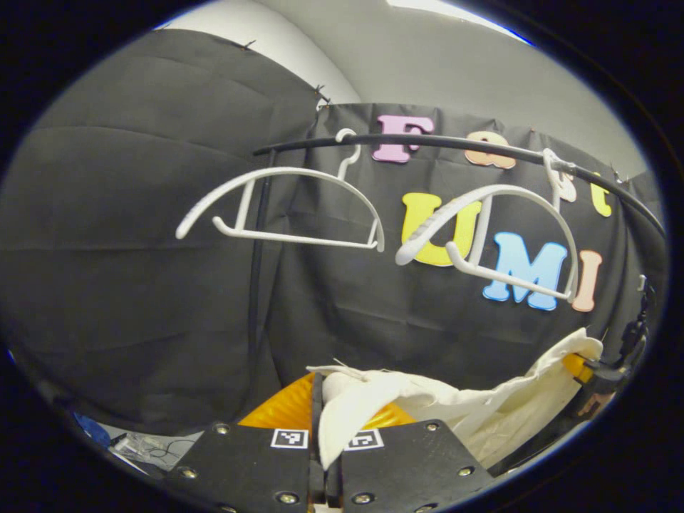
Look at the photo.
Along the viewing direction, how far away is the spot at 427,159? 0.956 m.
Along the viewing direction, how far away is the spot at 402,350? 0.843 m.
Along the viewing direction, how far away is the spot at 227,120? 0.682 m.
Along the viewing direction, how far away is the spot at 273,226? 1.050 m.
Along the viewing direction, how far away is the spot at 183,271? 0.666 m.
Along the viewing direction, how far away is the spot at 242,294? 0.927 m.
